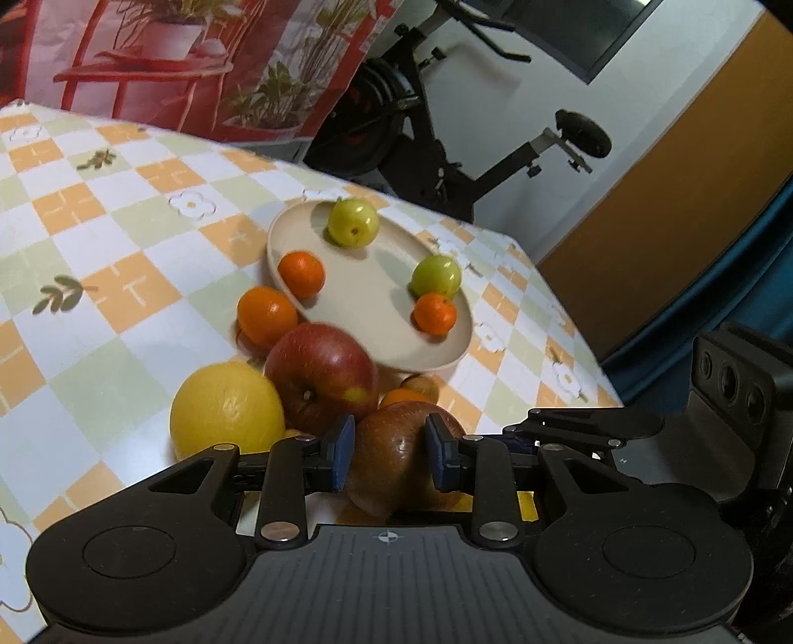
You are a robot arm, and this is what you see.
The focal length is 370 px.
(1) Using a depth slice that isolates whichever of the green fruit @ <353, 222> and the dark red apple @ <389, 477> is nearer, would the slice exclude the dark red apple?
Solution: no
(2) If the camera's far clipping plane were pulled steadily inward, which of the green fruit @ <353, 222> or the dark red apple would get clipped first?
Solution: the green fruit
